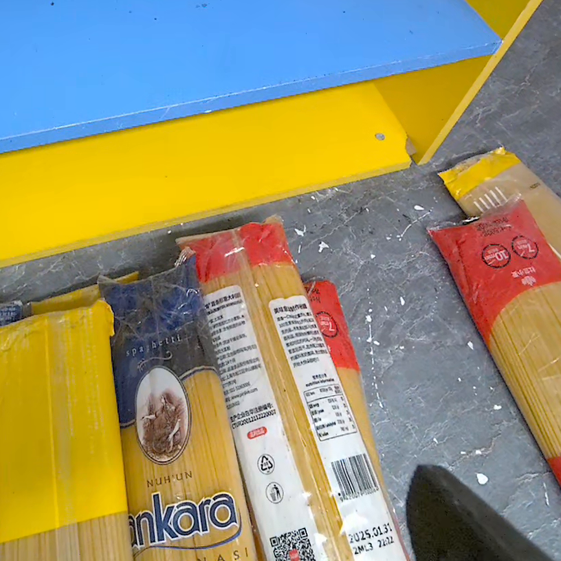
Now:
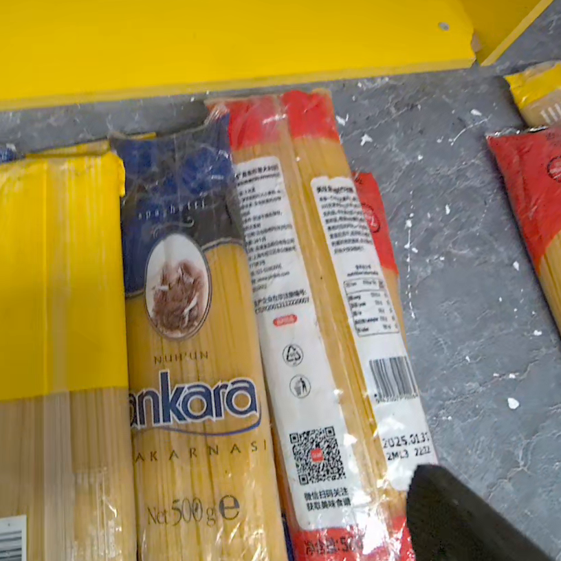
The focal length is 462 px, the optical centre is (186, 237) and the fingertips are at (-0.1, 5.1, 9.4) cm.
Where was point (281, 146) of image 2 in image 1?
[242, 275]
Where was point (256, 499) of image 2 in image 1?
out of view
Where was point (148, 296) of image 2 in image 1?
[138, 426]
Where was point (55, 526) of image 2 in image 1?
out of view
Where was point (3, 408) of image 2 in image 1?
[23, 543]
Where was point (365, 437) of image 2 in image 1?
[333, 535]
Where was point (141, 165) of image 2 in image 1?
[126, 307]
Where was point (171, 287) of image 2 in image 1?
[157, 415]
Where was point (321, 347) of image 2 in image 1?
[289, 455]
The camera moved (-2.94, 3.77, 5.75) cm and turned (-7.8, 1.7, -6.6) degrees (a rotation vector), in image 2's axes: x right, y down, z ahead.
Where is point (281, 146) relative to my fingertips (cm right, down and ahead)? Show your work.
Same point in image 1: (242, 275)
Lens distortion: small, but non-square pixels can throw off triangulation
Depth ≈ 29.6 cm
Right of the camera ≈ 6.1 cm
Down from the camera ≈ -5.5 cm
From the fingertips = (right, down, depth) - fingertips = (6.1, -5.5, 29.6) - (-0.1, 5.1, 9.4) = (6.2, -10.6, 20.2) cm
Would closing now pinch that exact spot? no
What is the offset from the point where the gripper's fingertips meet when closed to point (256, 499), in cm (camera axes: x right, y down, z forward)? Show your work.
Same point in image 1: out of view, so can't triangulate
Depth ≈ 21.5 cm
Right of the camera ≈ 3.3 cm
Down from the camera ≈ 11.4 cm
From the fingertips = (right, down, depth) - fingertips = (3.3, 11.4, 21.5) - (-0.1, 5.1, 9.4) = (3.4, 6.3, 12.1) cm
Would closing now pinch that exact spot? no
